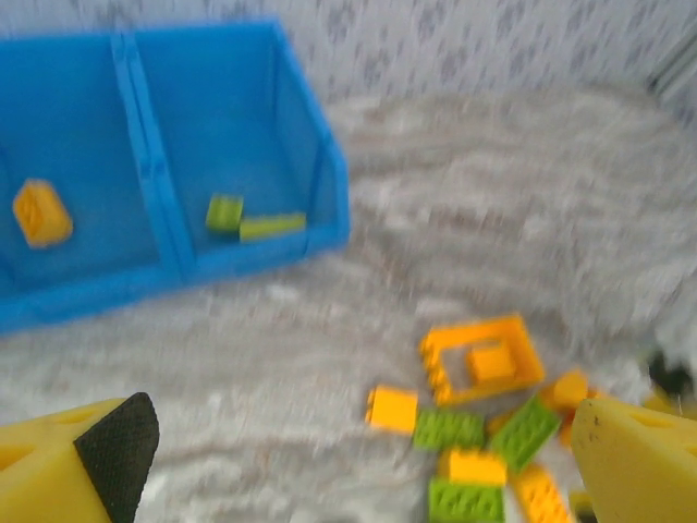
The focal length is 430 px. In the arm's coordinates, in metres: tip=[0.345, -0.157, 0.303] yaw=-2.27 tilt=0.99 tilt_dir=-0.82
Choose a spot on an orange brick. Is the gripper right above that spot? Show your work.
Orange brick: at (41, 211)
Where the gripper would land: (297, 487)
Error right in the picture ≈ -0.244 m
Error up in the picture ≈ 0.214 m
Picture right, in the arm's axes = (cos(yaw), sin(yaw)) = (cos(-2.27), sin(-2.27)) = (-0.644, -0.765)
Picture up, in the arm's axes = (-sin(yaw), cos(yaw)) = (0.765, -0.644)
Move = error right × picture right + error up × picture up = -0.244 × (-0.644, -0.765) + 0.214 × (0.765, -0.644) = (0.321, 0.049) m
New position = tip + move = (0.345, -0.157) + (0.321, 0.049) = (0.666, -0.108) m
Length of the move = √(0.321² + 0.049²) = 0.325 m
Lined up (within 0.02 m)? 0.325 ≥ 0.02, so no
